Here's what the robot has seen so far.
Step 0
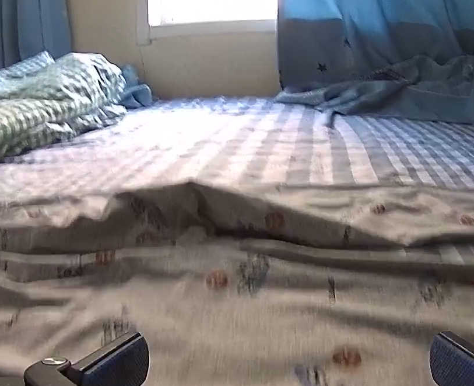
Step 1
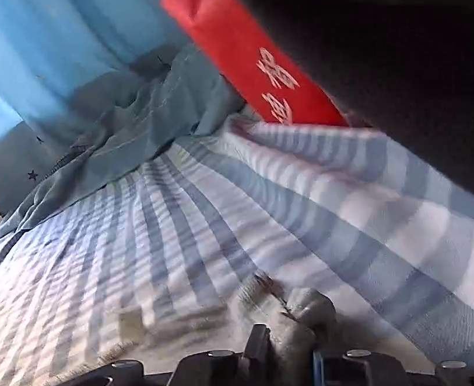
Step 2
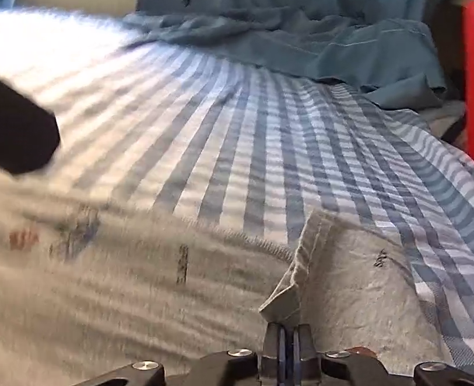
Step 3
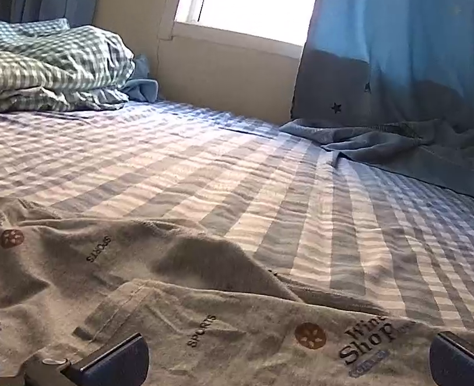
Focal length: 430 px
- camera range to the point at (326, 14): 1349 mm
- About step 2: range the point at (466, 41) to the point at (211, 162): 397 mm
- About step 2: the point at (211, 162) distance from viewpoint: 374 mm
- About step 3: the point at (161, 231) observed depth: 289 mm
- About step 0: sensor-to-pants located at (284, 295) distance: 292 mm
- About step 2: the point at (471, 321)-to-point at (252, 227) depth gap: 50 mm
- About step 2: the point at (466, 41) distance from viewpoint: 507 mm
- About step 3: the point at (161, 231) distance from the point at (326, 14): 1272 mm
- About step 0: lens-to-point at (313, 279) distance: 305 mm
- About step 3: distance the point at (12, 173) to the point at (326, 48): 1169 mm
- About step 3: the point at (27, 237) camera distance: 242 mm
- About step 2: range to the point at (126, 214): 245 mm
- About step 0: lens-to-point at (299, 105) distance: 1263 mm
